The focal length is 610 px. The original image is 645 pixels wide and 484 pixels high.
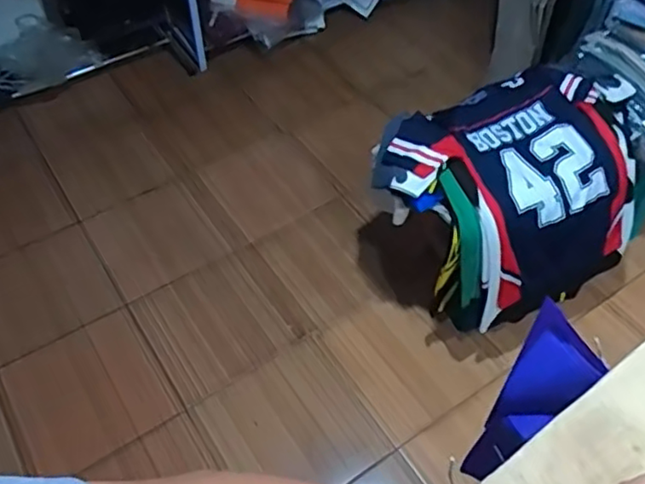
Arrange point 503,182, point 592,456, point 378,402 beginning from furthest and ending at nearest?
point 378,402 > point 503,182 > point 592,456

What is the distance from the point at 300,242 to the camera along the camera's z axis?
6.427ft

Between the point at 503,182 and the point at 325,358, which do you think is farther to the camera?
the point at 325,358

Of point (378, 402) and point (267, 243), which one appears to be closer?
point (378, 402)

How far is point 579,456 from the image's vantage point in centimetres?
51.4

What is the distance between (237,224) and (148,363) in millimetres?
522

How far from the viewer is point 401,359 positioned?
1666mm

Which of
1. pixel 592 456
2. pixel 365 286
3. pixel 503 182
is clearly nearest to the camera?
pixel 592 456

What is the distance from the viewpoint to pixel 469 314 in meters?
1.529

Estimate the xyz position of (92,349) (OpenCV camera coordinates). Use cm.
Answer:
(-65.1, 30.5, 173.5)

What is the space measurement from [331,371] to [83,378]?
2.361 feet

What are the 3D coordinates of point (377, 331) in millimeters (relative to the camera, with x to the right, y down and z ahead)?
(151, 247, 1707)

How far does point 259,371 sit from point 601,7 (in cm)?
148.6

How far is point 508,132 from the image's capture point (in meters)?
1.495

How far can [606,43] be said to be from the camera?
160.1 cm

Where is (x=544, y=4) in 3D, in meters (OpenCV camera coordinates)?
(0.673, -0.721, 1.861)

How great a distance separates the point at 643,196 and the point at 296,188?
1.051 m

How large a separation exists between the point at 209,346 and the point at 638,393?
1334 mm

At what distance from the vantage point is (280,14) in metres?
2.337

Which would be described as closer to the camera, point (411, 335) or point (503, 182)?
point (503, 182)

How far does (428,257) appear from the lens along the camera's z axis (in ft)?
5.606

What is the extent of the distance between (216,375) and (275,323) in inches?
8.80

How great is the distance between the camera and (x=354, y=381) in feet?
5.376
